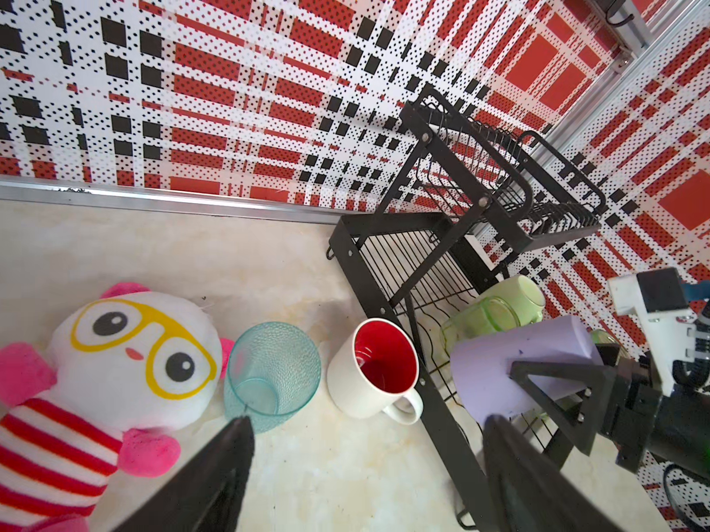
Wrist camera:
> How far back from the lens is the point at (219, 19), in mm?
328 millimetres
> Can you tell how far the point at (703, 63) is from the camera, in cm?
47.2 centimetres
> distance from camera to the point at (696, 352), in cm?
22.3 centimetres
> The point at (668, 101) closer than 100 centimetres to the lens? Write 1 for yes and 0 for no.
1
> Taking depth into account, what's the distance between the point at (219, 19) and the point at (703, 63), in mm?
749 millimetres
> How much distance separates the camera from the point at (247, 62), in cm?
36.9 centimetres
